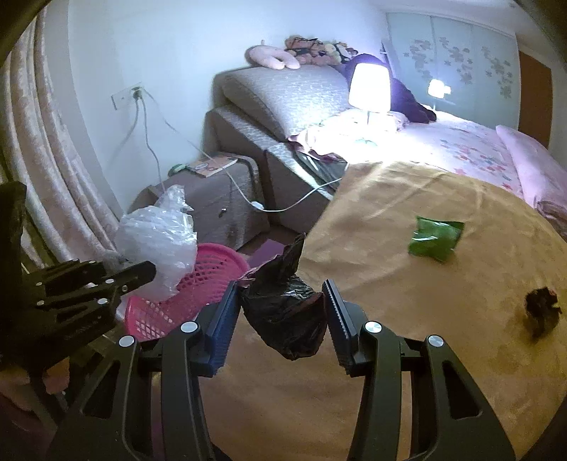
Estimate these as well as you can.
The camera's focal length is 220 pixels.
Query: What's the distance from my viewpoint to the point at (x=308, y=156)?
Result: Looks like 34.6 in.
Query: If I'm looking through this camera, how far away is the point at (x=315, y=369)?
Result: Roughly 5.3 in.
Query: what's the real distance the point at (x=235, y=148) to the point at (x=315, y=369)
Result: About 43.0 in.
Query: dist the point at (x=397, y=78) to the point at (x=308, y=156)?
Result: About 117.4 in, straight-line.
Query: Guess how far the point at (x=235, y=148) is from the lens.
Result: It's about 41.3 in away.
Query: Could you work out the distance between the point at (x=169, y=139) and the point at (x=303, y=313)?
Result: 45.0 in or so.
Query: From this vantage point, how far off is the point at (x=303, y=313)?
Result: About 4.2 in from the camera.
